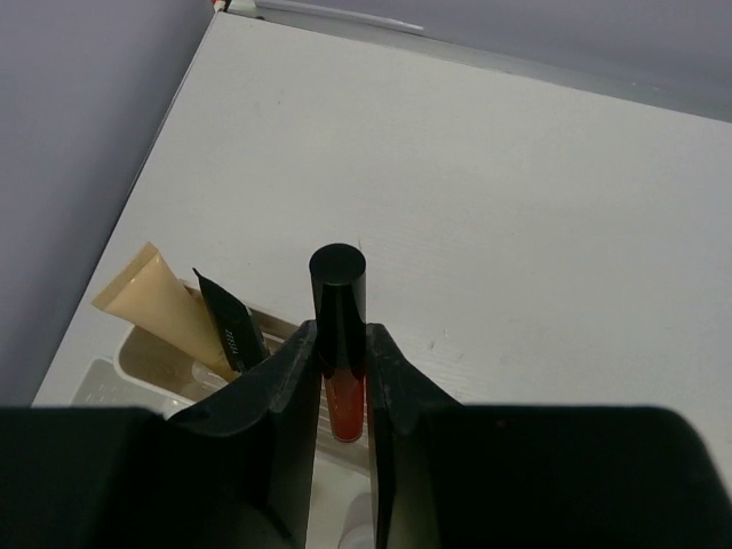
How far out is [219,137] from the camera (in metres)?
0.371

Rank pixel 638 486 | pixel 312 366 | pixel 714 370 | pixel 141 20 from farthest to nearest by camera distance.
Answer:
pixel 141 20 > pixel 714 370 > pixel 312 366 > pixel 638 486

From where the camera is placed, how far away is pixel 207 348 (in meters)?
0.189

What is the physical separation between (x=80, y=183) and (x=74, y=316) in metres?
0.102

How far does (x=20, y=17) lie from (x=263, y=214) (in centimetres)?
18.6

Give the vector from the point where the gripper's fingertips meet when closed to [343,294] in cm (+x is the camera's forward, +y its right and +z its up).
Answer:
(-4.5, 0.1, 1.4)

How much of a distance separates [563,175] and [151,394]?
0.328 meters

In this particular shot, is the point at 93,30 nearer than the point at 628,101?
Yes

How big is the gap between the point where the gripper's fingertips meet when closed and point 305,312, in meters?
0.179

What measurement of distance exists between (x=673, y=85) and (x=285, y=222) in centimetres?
34.8

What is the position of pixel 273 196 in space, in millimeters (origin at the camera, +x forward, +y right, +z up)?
(354, -69, 68)

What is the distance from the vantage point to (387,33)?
1.328 feet

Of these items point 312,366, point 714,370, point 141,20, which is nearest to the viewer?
point 312,366

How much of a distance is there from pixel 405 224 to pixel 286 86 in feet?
0.540

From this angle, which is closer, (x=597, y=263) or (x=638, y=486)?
(x=638, y=486)

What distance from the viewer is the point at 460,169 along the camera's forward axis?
35.7 centimetres

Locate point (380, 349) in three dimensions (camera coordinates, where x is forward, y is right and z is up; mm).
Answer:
(114, 5, -17)

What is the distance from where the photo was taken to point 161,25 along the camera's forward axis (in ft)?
1.254

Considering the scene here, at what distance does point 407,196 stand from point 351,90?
110mm

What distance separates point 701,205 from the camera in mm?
342

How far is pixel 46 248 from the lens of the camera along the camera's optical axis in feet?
1.070

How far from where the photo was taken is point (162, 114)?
0.394 metres

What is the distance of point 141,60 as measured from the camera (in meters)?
0.368

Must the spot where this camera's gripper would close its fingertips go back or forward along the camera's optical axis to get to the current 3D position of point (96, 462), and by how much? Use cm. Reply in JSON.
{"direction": "back", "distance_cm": 11.2}

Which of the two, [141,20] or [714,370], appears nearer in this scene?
[714,370]

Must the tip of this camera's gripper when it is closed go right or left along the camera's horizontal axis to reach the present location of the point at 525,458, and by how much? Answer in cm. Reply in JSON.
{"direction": "right", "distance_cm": 1.7}

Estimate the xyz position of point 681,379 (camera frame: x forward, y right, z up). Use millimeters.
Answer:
(305, 221, -67)
